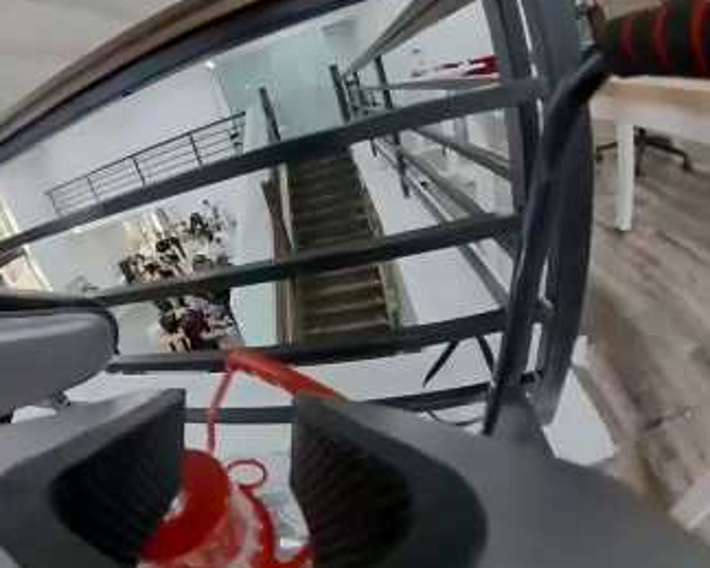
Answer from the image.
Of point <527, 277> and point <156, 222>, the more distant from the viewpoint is point <156, 222>.
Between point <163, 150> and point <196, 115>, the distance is 113 centimetres.
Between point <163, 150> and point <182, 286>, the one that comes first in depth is point <182, 286>.
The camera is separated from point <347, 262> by 51 centimetres.
